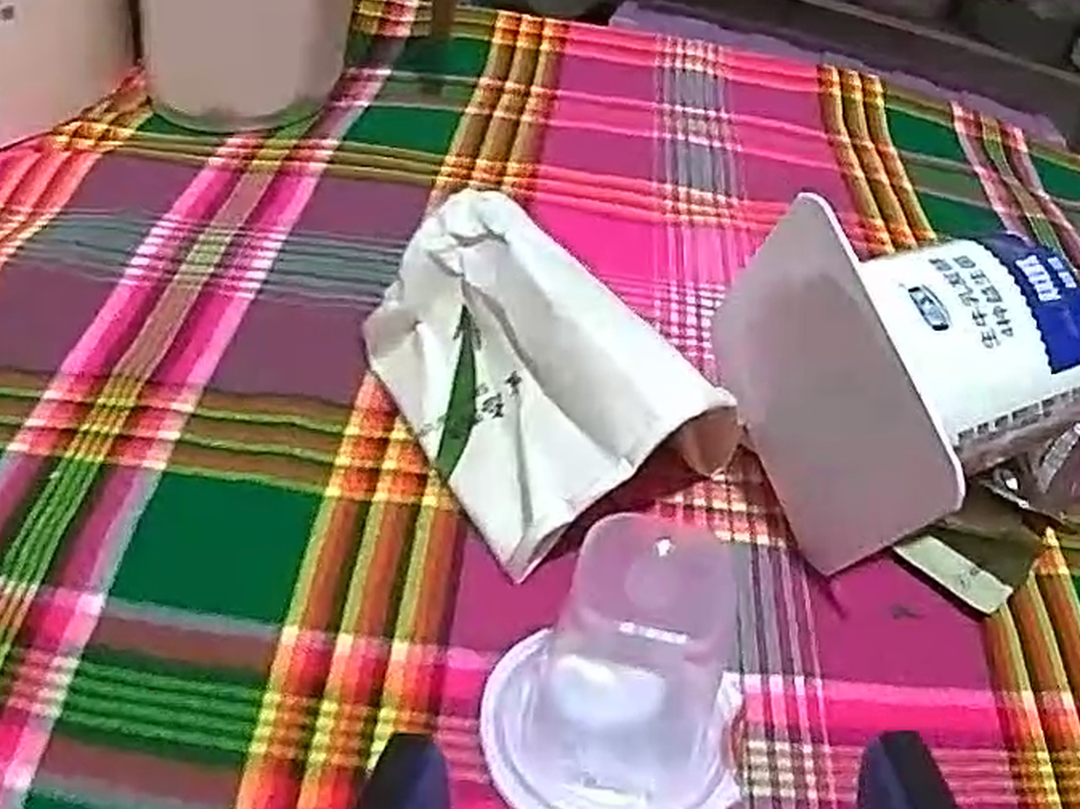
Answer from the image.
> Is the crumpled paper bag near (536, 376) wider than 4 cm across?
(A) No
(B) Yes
B
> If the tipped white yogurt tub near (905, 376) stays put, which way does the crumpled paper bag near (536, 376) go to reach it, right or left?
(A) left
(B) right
B
